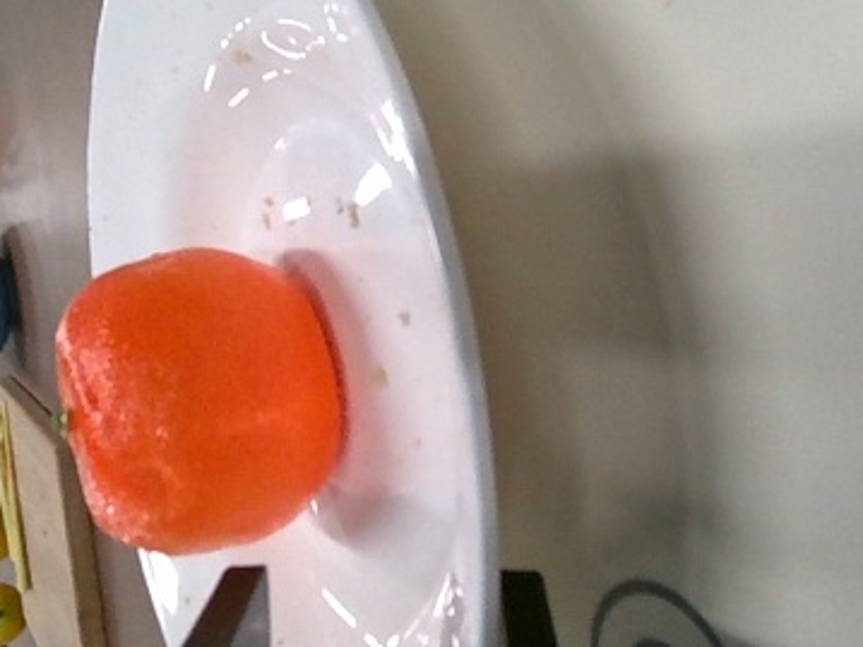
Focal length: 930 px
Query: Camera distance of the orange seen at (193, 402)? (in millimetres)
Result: Maybe 192 millimetres.
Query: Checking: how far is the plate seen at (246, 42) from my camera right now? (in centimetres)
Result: Maybe 20.9 centimetres.
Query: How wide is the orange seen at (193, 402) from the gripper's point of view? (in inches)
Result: I'd estimate 2.4 inches.
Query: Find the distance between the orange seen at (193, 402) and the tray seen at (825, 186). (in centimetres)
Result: About 13.3 centimetres.
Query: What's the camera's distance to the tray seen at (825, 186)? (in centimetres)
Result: Looks like 10.7 centimetres.
